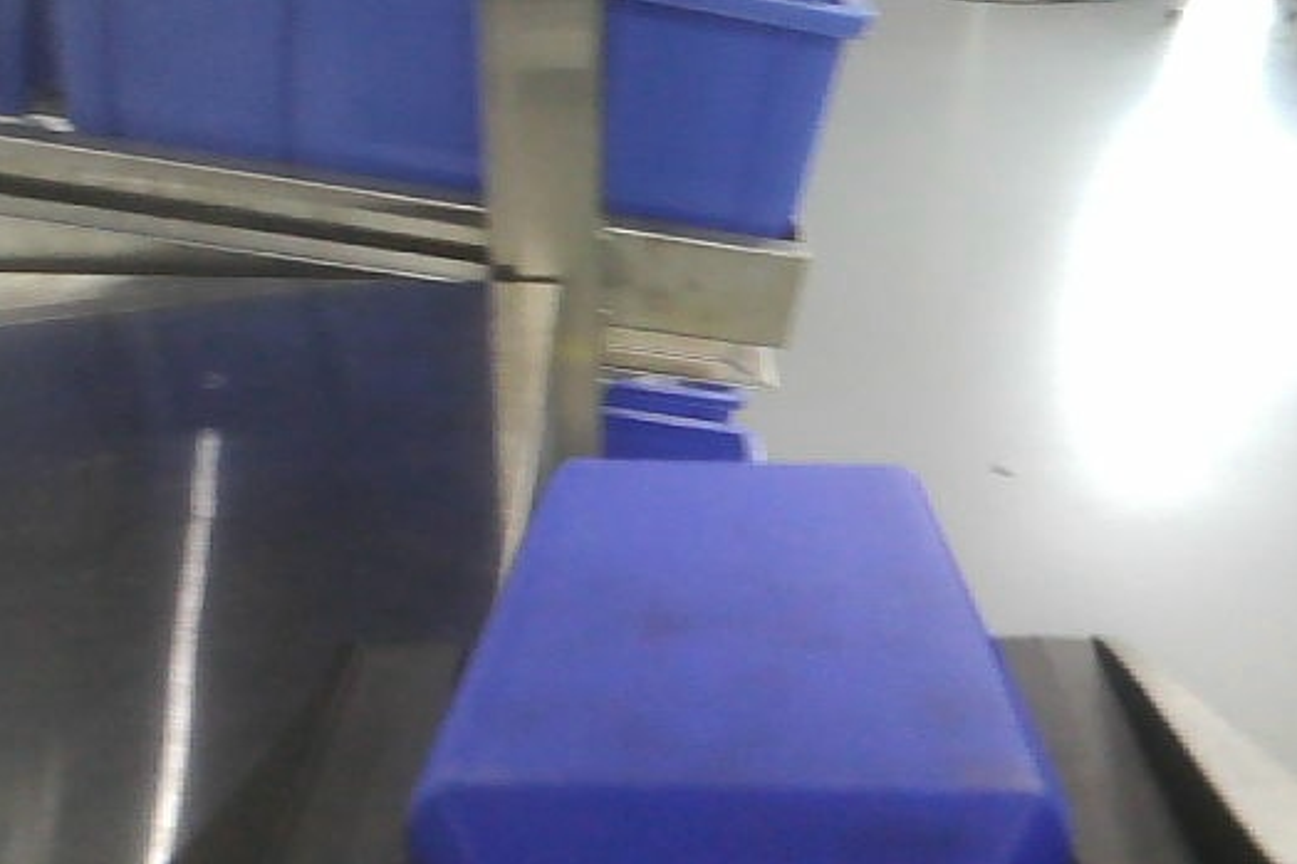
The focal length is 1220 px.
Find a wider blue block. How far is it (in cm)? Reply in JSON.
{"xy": [736, 783], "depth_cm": 7.3}
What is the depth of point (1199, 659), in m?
1.476
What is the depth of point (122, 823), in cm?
36.3
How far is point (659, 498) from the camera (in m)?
0.114
